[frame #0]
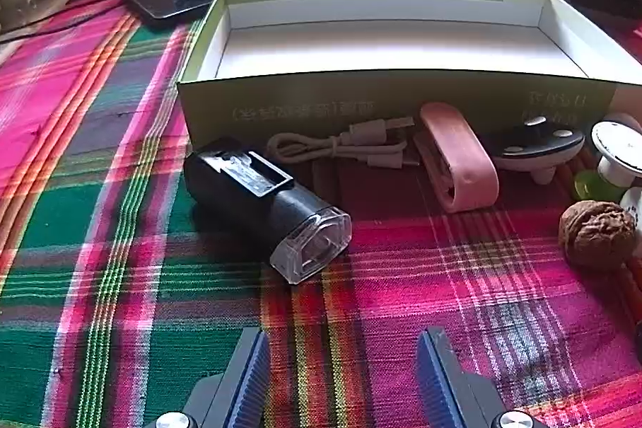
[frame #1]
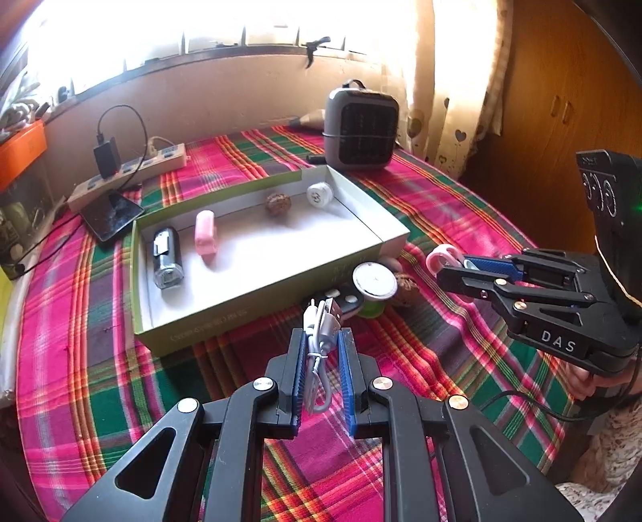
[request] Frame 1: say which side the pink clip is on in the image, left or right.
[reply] left
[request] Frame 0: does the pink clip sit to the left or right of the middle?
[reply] right
